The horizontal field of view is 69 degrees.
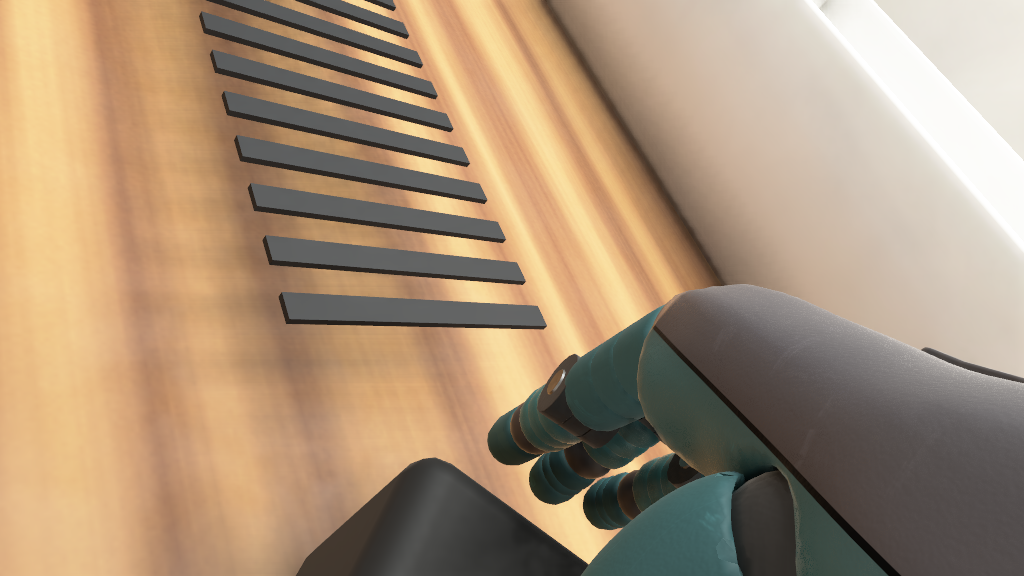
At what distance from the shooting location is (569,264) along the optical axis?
1.127 feet

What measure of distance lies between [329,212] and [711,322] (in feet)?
0.43

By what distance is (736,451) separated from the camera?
9.0 centimetres

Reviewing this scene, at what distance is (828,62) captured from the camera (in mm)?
388

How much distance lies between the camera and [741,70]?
42.5 centimetres

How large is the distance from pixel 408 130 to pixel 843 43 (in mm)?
230

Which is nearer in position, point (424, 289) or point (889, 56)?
point (424, 289)

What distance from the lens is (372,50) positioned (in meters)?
0.28

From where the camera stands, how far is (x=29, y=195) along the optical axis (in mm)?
198

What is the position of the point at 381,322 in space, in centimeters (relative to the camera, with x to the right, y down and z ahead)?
(-3.5, 0.9, 19.8)

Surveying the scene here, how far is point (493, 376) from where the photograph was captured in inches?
10.45

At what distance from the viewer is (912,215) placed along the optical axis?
13.98 inches

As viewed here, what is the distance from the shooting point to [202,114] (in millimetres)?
257

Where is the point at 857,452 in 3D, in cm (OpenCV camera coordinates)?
(3.3, 1.6, 7.0)

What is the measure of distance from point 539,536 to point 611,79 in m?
0.40

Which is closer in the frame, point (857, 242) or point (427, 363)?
point (427, 363)

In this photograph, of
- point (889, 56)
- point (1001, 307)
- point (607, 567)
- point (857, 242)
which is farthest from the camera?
point (889, 56)

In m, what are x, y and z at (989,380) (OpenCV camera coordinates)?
(0.048, 0.009, 0.075)

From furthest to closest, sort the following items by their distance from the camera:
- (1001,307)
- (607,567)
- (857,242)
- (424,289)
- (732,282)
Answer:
(732,282), (857,242), (1001,307), (424,289), (607,567)

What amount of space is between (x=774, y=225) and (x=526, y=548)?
305mm

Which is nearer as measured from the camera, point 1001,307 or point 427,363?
point 427,363

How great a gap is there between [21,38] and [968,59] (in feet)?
6.04

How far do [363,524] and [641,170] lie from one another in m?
0.36
